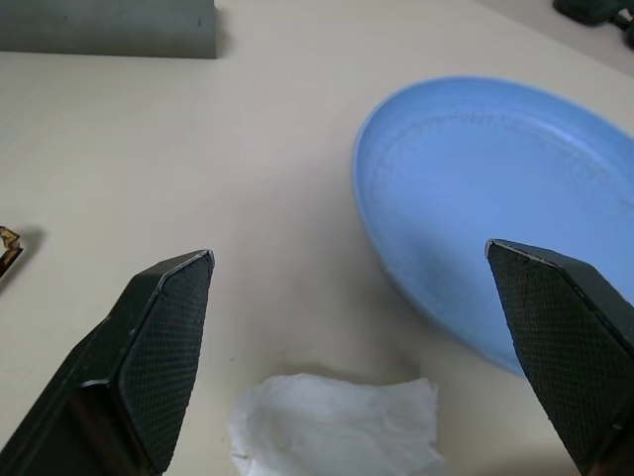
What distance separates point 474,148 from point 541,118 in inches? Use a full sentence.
Measured point to point, point 474,148 and point 541,118 are 2.5 in apart.

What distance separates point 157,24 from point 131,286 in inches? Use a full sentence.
Measured point to point, point 157,24 and point 131,286 are 9.0 in apart.

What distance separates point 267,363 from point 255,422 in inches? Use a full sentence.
Measured point to point, point 267,363 and point 255,422 are 0.8 in apart.

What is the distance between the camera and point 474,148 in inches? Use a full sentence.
The distance from the camera to point 474,148 is 9.5 in.

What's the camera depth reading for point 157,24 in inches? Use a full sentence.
By my estimate, point 157,24 is 9.5 in from the camera.

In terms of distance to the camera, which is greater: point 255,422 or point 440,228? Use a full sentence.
For point 255,422 versus point 440,228, the deeper object is point 440,228.

